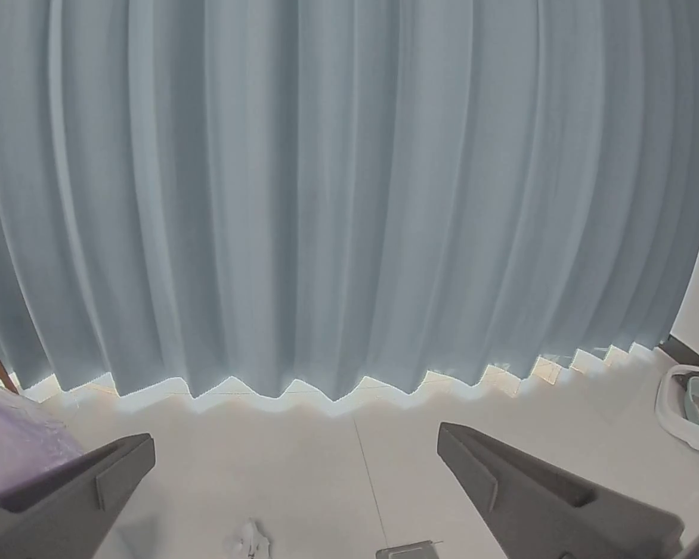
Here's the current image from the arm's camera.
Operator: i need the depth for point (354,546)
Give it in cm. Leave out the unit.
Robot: 47.5
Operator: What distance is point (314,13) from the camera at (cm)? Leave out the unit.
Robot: 49.3
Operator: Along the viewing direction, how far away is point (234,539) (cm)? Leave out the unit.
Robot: 42.3
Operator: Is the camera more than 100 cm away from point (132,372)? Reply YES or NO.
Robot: NO.
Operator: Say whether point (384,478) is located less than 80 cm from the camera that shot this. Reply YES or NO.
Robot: YES.
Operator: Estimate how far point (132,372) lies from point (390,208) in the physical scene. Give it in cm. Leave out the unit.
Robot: 80.0
